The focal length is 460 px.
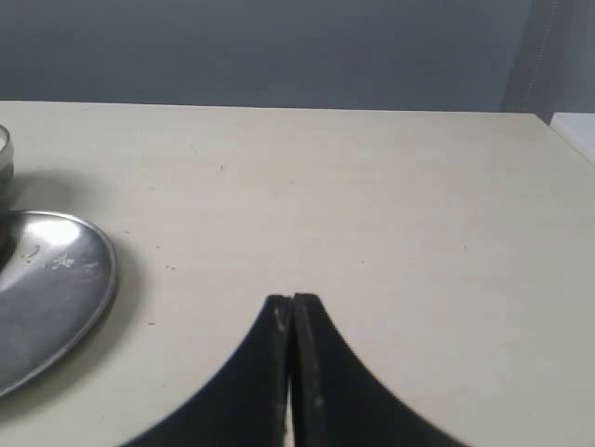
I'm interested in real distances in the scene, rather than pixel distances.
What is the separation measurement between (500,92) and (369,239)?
25.87 inches

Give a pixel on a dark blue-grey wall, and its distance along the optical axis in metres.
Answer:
(279, 47), 0.819 metres

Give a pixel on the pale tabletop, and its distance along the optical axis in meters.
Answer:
(372, 205), 0.469 meters

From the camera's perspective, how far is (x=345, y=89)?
0.877 m

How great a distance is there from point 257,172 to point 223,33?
0.390 meters

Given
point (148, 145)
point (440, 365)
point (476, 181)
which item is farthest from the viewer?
point (148, 145)

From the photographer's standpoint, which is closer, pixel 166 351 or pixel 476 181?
pixel 166 351

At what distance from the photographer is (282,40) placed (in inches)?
32.00

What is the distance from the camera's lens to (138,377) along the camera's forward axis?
0.982 ft

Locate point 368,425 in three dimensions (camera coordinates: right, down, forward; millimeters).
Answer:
(10, 30, 64)

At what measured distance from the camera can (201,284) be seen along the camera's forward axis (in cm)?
37.0

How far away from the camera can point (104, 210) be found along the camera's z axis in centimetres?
45.0

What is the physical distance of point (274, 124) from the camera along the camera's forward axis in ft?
2.052

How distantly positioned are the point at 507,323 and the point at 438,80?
0.649 m

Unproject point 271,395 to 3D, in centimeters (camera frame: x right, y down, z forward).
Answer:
(-0.4, 3.0, 7.3)

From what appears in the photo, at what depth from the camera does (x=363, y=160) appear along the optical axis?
0.545 m

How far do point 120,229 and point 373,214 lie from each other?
242mm

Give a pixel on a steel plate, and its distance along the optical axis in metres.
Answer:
[98, 279], 0.358 metres

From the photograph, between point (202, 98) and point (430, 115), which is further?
point (202, 98)

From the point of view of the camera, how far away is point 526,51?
878 mm
